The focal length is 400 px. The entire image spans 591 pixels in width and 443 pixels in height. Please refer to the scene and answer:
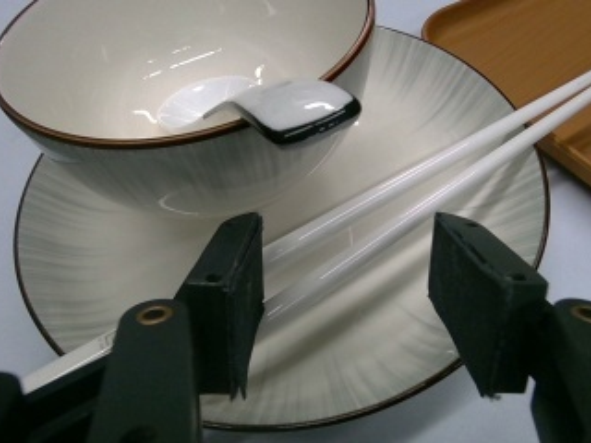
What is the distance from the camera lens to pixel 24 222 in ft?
0.44

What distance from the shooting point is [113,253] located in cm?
15.0

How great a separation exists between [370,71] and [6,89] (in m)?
0.14

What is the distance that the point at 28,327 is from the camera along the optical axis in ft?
0.48

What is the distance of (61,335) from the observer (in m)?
0.11

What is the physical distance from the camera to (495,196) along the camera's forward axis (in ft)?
0.46

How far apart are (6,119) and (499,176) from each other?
0.801 ft

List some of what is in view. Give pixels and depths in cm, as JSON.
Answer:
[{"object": "brown-rimmed bowl", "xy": [146, 74], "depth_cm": 15.8}, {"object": "ribbed cream plate", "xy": [98, 268], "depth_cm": 14.4}, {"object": "white spoon", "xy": [285, 102], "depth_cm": 7.1}]

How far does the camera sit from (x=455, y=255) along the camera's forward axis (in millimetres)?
82

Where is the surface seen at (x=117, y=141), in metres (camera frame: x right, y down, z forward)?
(-0.040, -0.018, 0.090)

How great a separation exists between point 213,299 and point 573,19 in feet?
0.86

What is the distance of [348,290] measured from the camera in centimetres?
13.6

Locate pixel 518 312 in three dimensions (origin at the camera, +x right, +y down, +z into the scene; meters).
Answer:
(0.037, 0.015, 0.066)

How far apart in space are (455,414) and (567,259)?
72 millimetres

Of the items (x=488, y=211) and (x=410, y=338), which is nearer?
(x=410, y=338)

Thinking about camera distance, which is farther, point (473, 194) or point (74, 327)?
point (473, 194)

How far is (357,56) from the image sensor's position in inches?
3.98

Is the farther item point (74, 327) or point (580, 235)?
point (580, 235)
